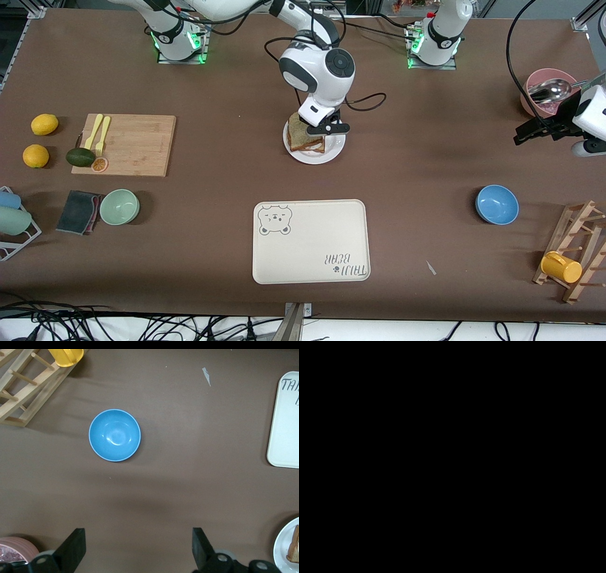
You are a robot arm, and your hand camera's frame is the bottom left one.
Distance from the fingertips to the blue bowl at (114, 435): 14.8 inches.
